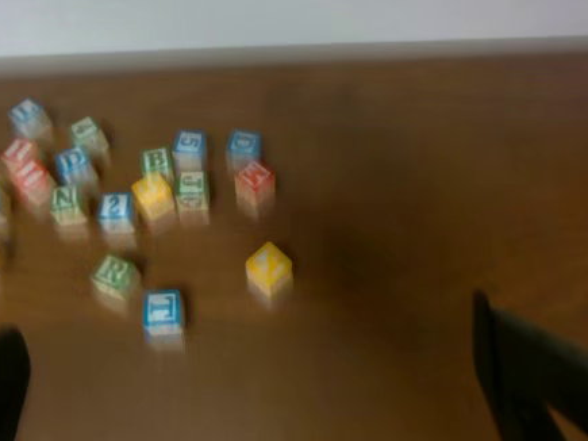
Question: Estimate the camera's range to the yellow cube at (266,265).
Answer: ~38.2 cm

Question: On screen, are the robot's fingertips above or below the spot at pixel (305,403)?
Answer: above

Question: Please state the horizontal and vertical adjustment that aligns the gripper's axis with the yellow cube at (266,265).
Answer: 2.1 cm right, 14.3 cm down

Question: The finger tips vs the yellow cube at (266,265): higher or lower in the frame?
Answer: lower

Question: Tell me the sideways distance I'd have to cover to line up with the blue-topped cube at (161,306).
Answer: 6.8 cm left

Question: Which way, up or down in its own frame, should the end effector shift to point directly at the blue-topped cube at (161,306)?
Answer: down

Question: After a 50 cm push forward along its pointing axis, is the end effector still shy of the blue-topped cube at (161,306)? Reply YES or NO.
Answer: NO

